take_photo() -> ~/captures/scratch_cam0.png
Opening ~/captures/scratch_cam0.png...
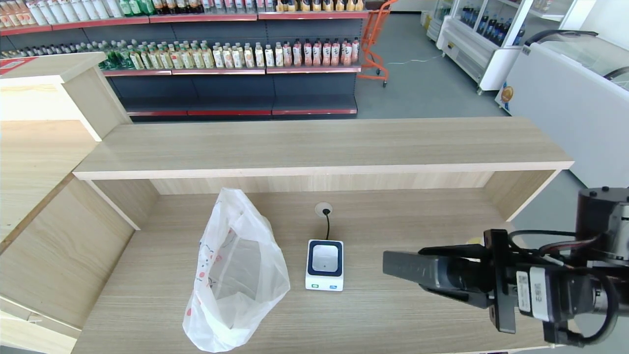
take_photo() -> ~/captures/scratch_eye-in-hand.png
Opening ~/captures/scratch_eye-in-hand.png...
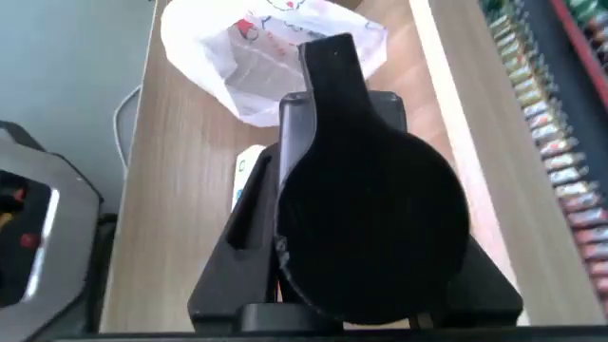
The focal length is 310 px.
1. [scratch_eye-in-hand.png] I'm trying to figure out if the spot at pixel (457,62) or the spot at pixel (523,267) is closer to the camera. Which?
the spot at pixel (523,267)
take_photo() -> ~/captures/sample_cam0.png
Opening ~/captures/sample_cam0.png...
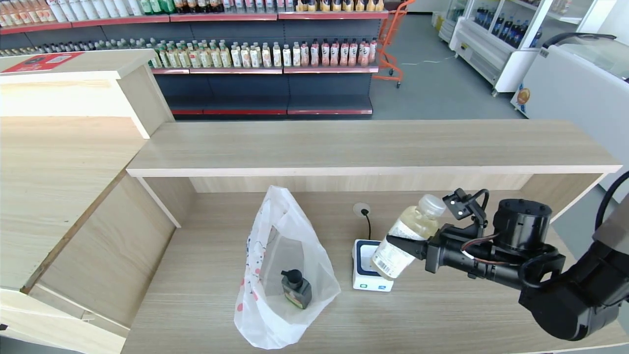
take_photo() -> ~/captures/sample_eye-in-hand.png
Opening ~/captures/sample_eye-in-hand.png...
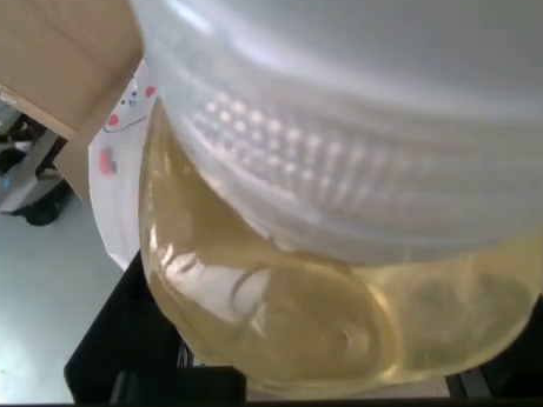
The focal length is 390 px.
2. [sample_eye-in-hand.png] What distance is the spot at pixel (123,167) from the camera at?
380 mm
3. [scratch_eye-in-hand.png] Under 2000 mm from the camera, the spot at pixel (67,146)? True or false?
true
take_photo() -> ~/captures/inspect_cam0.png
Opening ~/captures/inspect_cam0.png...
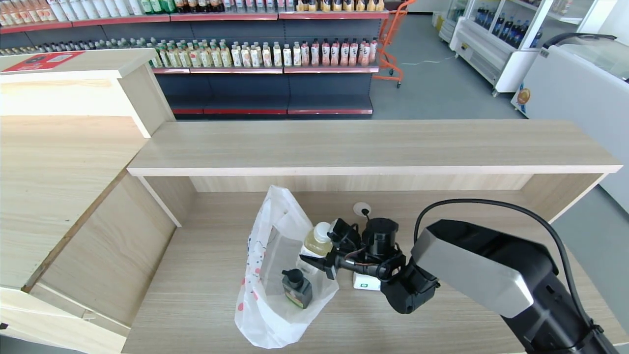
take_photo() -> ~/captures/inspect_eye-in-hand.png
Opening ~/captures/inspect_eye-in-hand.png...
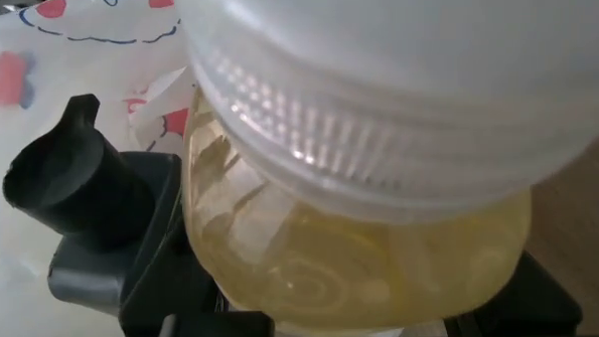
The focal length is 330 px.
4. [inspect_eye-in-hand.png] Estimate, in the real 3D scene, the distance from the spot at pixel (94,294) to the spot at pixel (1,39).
117 mm
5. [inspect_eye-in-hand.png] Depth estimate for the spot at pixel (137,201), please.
119 mm
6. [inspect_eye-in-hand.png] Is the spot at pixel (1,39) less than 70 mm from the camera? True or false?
false
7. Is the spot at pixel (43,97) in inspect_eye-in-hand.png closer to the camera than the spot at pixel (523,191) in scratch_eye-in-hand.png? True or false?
true
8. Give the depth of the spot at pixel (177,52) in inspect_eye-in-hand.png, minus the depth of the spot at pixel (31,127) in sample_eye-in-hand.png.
-1558 mm
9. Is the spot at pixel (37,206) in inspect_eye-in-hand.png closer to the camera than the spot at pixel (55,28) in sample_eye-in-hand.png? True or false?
true
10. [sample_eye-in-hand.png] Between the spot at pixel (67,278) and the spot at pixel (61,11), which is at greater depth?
the spot at pixel (67,278)
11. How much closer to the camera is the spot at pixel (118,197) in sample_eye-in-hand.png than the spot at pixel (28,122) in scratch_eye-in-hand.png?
569 mm
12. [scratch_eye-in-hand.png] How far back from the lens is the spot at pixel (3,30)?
983 mm
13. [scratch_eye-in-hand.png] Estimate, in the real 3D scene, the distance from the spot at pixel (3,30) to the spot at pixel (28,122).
323 mm
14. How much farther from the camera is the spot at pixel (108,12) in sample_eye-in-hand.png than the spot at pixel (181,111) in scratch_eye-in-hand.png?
154 mm
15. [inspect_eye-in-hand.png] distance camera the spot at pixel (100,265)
117 mm
